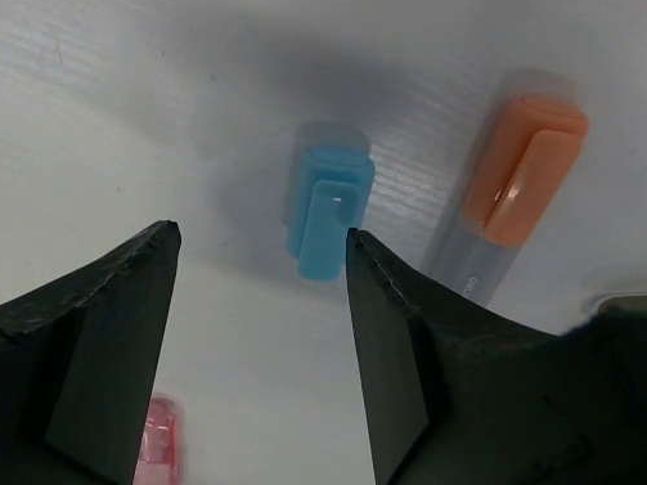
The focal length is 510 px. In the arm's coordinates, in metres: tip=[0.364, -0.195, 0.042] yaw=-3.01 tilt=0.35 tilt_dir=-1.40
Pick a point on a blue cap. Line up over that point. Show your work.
Blue cap: at (335, 175)
Where the gripper would land: (263, 186)
Error right in the picture ≈ 0.023 m
Error up in the picture ≈ 0.012 m
Picture right, in the arm's axes = (cos(yaw), sin(yaw)) = (cos(-3.01), sin(-3.01)) = (-0.991, -0.131)
Picture up, in the arm's axes = (-sin(yaw), cos(yaw)) = (0.131, -0.991)
Move = error right × picture right + error up × picture up = 0.023 × (-0.991, -0.131) + 0.012 × (0.131, -0.991) = (-0.021, -0.015) m
New position = tip + move = (0.364, -0.195) + (-0.021, -0.015) = (0.343, -0.210) m
Distance to move = √((-0.021)² + (-0.015)²) = 0.026 m
Lined up to begin with (within 0.02 m)? 0.026 ≥ 0.02, so no
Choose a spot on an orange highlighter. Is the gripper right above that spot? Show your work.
Orange highlighter: at (534, 147)
Where the gripper would land: (263, 186)
Error right in the picture ≈ 0.079 m
Error up in the picture ≈ 0.026 m
Picture right, in the arm's axes = (cos(yaw), sin(yaw)) = (cos(-3.01), sin(-3.01)) = (-0.991, -0.131)
Picture up, in the arm's axes = (-sin(yaw), cos(yaw)) = (0.131, -0.991)
Move = error right × picture right + error up × picture up = 0.079 × (-0.991, -0.131) + 0.026 × (0.131, -0.991) = (-0.075, -0.036) m
New position = tip + move = (0.364, -0.195) + (-0.075, -0.036) = (0.289, -0.231) m
Distance to move = √((-0.075)² + (-0.036)²) = 0.083 m
Lined up (within 0.02 m)? 0.083 ≥ 0.02, so no
